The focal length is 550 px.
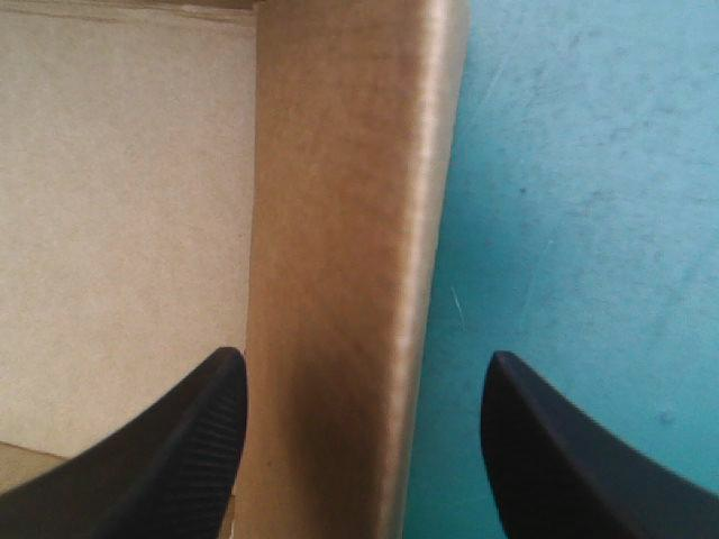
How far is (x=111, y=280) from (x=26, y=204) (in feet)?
0.136

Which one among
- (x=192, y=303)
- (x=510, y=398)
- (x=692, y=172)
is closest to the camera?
(x=510, y=398)

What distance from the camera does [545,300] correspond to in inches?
7.12

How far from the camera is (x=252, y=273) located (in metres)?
0.191

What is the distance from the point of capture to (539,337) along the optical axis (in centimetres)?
18.3

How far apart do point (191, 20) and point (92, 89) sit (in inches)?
1.69

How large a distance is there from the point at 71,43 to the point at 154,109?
0.036 meters

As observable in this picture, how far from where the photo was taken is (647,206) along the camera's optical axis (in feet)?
0.561

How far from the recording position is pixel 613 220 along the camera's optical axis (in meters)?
0.173

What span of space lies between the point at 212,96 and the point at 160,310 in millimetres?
80

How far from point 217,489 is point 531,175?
127 mm

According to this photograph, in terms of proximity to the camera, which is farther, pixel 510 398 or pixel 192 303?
pixel 192 303

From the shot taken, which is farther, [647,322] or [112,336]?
[112,336]

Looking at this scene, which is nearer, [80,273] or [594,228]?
[594,228]

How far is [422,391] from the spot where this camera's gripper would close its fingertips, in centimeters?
7.7

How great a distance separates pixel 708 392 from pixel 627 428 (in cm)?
2.7

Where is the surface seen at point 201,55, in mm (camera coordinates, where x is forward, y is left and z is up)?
(185, 52, 62)

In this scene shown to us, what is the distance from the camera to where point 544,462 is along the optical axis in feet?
0.287

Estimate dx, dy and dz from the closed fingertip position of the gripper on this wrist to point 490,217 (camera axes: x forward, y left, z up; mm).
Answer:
(57, -41, 41)

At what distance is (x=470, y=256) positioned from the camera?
183mm

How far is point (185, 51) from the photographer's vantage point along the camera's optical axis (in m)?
0.186

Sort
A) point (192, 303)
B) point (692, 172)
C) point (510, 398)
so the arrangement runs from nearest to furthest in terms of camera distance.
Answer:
point (510, 398), point (692, 172), point (192, 303)

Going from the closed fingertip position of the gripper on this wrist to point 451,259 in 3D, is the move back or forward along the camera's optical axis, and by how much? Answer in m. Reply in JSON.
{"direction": "forward", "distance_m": 0.062}

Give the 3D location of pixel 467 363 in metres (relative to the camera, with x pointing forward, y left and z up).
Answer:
(0.189, -0.037, -0.041)

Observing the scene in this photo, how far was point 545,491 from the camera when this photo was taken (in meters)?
0.087

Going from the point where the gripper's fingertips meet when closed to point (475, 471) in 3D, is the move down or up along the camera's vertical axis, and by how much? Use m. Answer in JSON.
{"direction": "down", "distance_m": 0.048}

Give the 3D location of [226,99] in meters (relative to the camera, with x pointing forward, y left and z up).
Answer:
(0.186, 0.044, 0.048)
